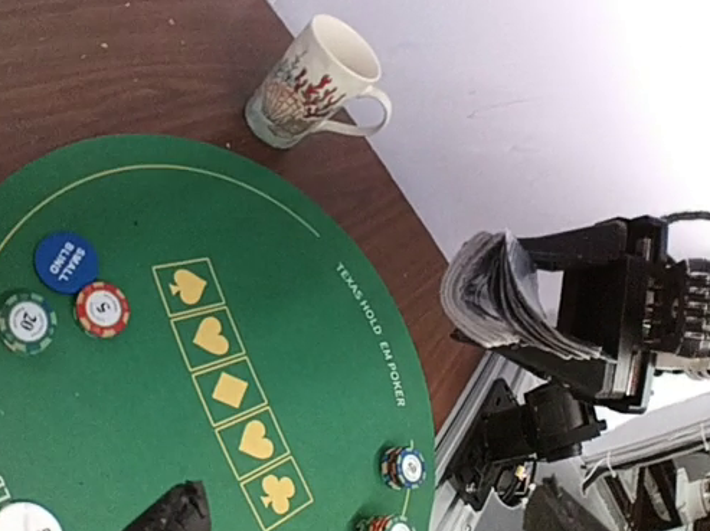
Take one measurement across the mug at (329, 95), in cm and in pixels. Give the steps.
Physical span: about 14.1 cm
Edge pixels: (291, 146), (368, 45)
Apparent span = sqrt((368 - 291)^2 + (146 - 45)^2) = 127 px
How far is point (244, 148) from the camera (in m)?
0.494
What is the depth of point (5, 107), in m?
0.311
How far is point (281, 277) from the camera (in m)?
0.452
